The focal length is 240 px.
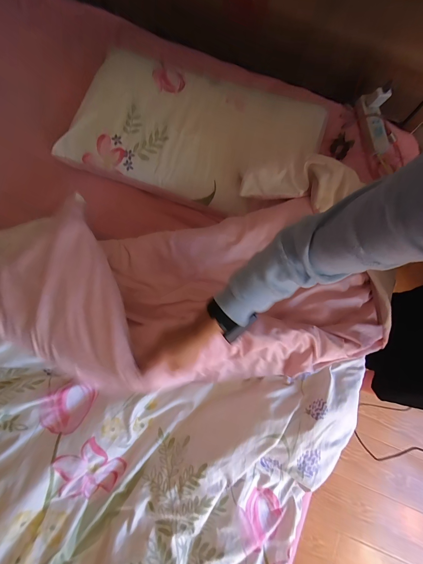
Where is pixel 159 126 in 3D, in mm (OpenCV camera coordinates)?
(-149, -443, 687)

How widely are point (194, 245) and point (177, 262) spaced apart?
2.40 inches

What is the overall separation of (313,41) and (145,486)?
1.239 m

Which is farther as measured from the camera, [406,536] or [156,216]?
[406,536]

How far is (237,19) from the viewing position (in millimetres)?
837

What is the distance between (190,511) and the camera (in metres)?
0.503

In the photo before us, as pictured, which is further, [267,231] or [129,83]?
[129,83]

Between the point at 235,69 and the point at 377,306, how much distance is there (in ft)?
2.943

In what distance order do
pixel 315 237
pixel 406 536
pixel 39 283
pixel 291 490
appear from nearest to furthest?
pixel 315 237
pixel 39 283
pixel 291 490
pixel 406 536

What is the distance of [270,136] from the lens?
0.774 meters

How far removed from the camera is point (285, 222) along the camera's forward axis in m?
0.624

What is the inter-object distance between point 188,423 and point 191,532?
201mm

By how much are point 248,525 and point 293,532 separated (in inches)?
4.86

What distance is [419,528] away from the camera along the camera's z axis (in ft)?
2.841

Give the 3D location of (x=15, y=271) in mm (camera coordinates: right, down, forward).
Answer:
(-395, -22, 488)

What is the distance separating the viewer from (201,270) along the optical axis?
24.21 inches

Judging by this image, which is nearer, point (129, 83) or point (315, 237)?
point (315, 237)

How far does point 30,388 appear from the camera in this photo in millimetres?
548

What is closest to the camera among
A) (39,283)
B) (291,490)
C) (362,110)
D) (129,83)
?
(39,283)

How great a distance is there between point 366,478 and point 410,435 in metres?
0.242

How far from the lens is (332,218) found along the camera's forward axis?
0.291 metres

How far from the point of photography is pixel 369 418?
0.948m

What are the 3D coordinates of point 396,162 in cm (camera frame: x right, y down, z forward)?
(61.3, -39.6, 80.2)
